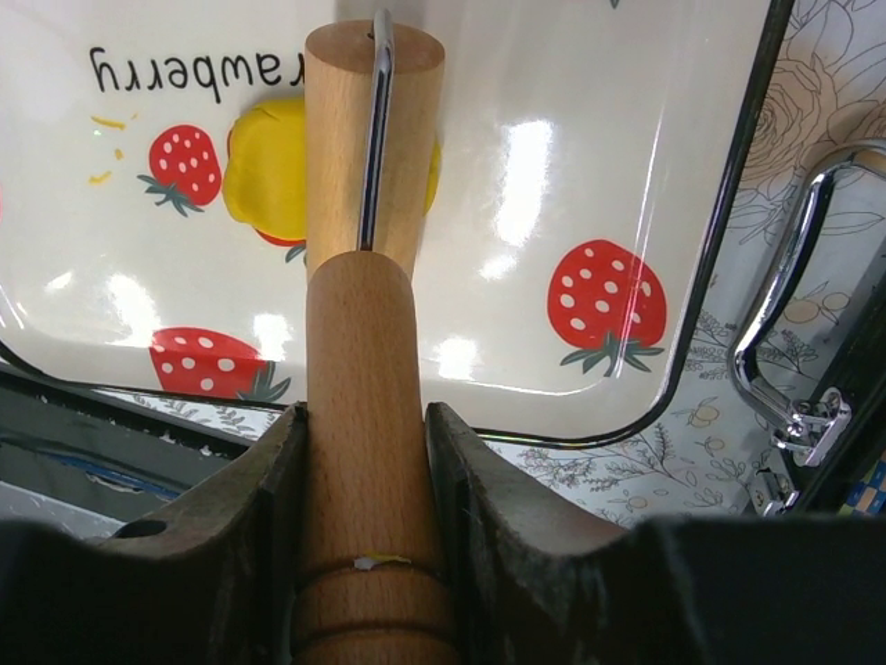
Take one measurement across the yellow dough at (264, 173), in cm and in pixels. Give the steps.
Real span ≈ 5.3 cm
Edges: (264, 103), (264, 233)
Span in pixels = 233 − 103 = 130 px
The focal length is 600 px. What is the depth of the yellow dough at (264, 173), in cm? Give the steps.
Depth = focal length × real span / span in pixels = 600 × 5.3 / 130 = 24.5 cm
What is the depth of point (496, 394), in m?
0.29
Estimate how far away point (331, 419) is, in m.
0.12
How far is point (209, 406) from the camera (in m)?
0.35
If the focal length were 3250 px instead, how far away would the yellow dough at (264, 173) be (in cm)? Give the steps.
Depth = focal length × real span / span in pixels = 3250 × 5.3 / 130 = 132.5 cm
